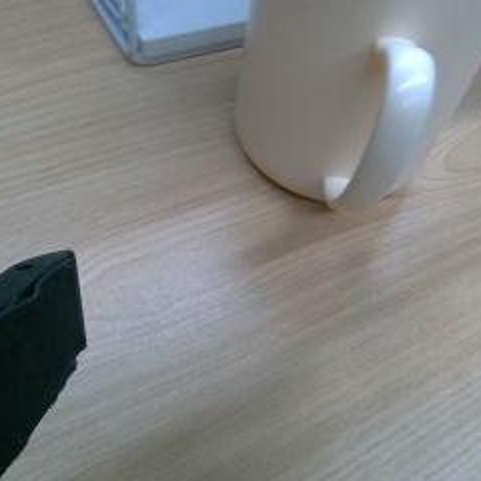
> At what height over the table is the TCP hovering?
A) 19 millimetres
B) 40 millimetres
B)
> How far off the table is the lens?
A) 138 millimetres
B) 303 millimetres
A)
